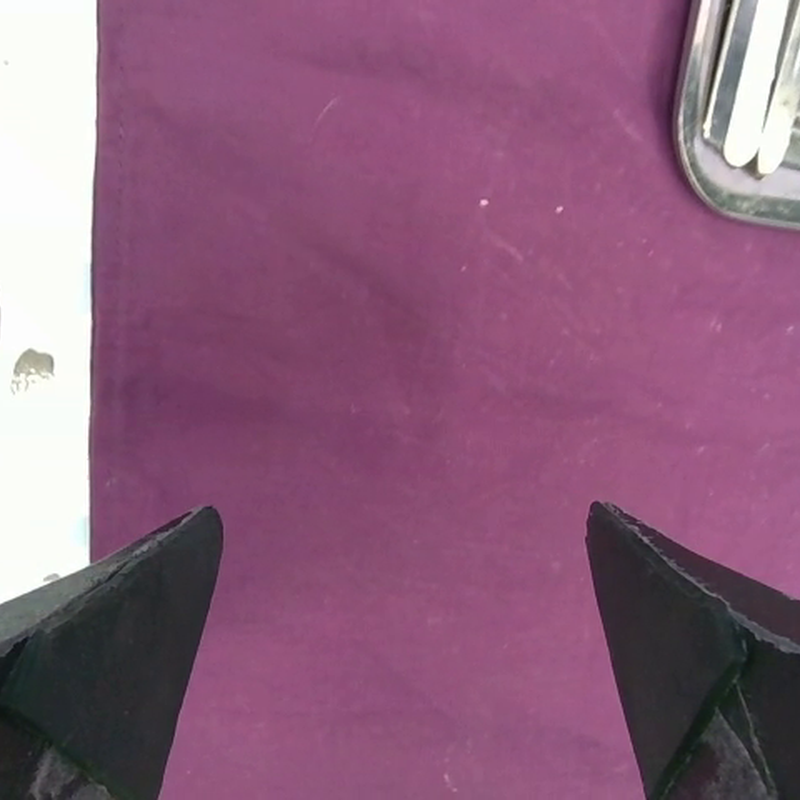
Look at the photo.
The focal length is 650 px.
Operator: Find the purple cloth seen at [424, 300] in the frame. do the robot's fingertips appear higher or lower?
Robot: lower
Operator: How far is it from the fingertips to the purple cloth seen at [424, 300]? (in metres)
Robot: 0.087
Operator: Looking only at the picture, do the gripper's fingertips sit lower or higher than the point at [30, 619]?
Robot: higher
